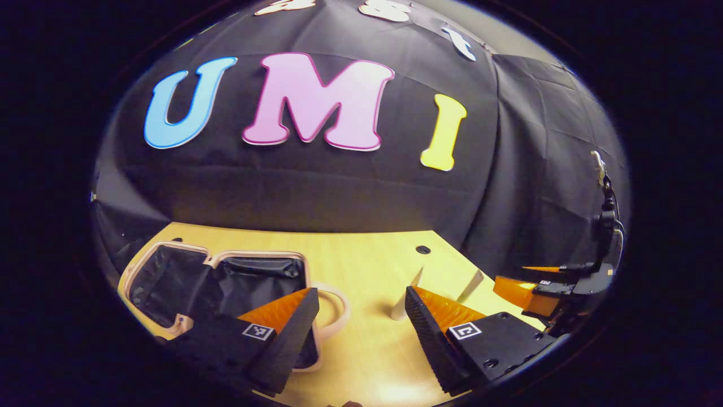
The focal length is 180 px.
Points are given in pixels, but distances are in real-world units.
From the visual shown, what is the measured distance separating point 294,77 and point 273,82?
42 millimetres

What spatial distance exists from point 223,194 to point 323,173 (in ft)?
0.827

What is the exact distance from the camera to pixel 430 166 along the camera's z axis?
1.474 ft

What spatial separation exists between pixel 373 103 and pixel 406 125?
0.102 metres

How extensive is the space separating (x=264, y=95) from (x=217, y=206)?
309 millimetres

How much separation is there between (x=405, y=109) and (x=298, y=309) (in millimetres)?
449

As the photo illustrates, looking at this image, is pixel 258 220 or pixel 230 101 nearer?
pixel 230 101

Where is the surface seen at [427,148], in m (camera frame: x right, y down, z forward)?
(0.172, -0.169, 0.421)

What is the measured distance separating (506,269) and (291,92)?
2.982 feet

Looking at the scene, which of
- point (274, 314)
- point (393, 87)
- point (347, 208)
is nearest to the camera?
point (274, 314)

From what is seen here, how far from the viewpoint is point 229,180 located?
32.6cm

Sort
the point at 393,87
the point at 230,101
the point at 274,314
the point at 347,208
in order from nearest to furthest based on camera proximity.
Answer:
the point at 274,314
the point at 230,101
the point at 393,87
the point at 347,208

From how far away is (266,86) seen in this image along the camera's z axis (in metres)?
0.242

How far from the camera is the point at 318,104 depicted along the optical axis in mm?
296

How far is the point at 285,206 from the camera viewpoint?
1.326 feet

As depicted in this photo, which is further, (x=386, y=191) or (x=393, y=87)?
(x=386, y=191)

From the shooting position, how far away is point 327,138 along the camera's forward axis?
0.346 metres

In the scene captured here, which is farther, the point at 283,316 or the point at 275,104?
the point at 275,104

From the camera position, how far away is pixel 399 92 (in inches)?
13.08

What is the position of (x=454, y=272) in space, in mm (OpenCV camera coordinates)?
(272, 218, 441)

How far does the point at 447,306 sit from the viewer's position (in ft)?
0.300

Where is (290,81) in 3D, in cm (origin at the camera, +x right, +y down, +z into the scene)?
(-13.7, -27.7, 25.1)

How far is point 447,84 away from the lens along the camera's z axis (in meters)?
0.332
